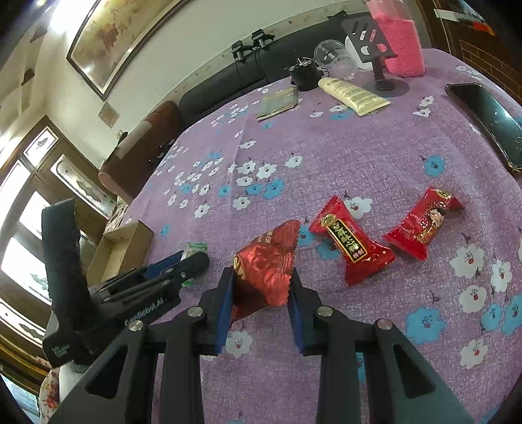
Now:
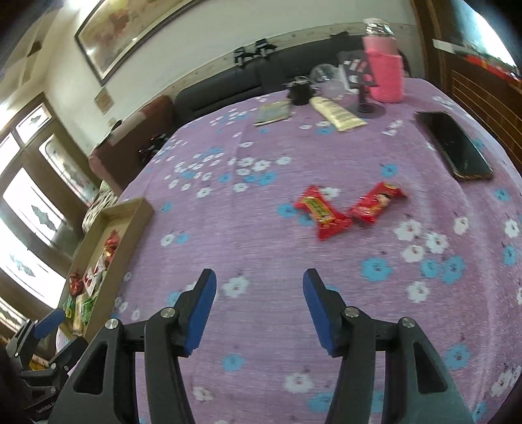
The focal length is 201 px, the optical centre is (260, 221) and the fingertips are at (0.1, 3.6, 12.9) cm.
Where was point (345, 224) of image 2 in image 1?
[385, 259]
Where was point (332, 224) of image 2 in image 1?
[368, 261]
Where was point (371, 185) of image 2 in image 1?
[414, 191]
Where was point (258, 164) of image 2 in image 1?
[262, 170]
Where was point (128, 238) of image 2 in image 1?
[126, 269]
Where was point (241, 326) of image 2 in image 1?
[246, 393]
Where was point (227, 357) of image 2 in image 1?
[232, 422]
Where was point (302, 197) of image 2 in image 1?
[321, 214]
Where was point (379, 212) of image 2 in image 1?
[432, 237]
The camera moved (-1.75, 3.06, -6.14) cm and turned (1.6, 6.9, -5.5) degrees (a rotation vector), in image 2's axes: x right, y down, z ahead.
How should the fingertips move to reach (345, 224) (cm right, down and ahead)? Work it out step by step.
Match in image 1: (385, 259)
Lens distortion: too large to triangulate
Depth by eye ≈ 17.5 cm
Right of the camera ≈ 7.9 cm
Down from the camera ≈ 0.4 cm
From the fingertips = (right, down, depth) - fingertips = (7.9, 0.4, 17.5) - (0.1, 3.6, 12.9) = (7.8, -3.2, 4.6) cm
Would closing now pinch that exact spot? no
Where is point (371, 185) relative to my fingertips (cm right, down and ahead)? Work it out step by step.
Match in image 1: (414, 191)
Lens distortion: too large to triangulate
Depth by eye ≈ 19.6 cm
Right of the camera ≈ 12.3 cm
Down from the camera ≈ -4.0 cm
From the fingertips = (right, down, depth) - fingertips = (12.3, -4.0, 19.6) - (0.1, 3.6, 12.9) = (12.2, -7.6, 6.7) cm
Would closing now pinch that exact spot? no
